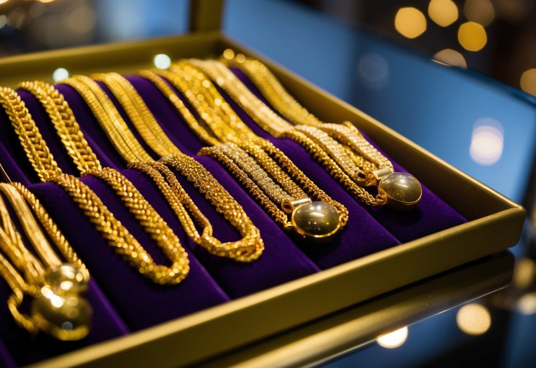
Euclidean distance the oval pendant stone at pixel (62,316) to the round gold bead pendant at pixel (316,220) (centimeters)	9.9
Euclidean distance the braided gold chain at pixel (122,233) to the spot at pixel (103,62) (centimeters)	16.2
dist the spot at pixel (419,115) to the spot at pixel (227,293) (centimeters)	18.9
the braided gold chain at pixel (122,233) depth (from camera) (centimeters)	33.6
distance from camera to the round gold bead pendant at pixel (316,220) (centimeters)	34.1
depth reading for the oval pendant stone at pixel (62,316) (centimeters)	29.3
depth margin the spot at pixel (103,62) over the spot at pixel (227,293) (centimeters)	14.3
